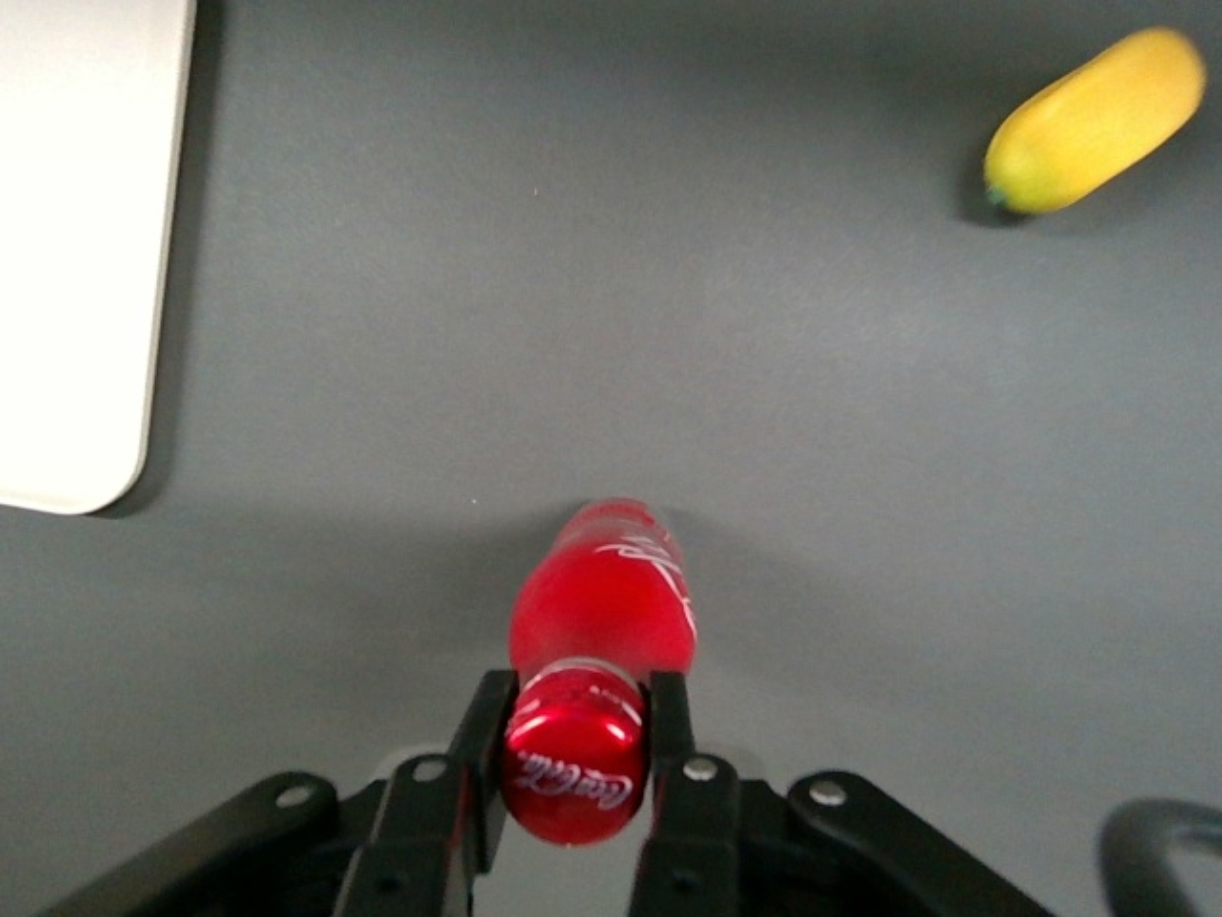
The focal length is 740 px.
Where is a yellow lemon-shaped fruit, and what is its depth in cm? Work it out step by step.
Location: (1096, 117)
Edges: (1061, 76), (1122, 171)
Apparent size = √((1122 - 1061)² + (171 - 76)²) = 113 px
Actual size ≈ 4.5 cm
Depth = focal length × actual size / apparent size = 740 × 4.5 / 113 = 29.5 cm
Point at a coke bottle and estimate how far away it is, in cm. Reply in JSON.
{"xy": [600, 598], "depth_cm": 17.9}
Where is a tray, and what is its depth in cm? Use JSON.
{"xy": [75, 251], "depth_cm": 32.7}
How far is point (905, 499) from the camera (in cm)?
33.7
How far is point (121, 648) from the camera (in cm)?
34.6
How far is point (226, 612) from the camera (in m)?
0.344
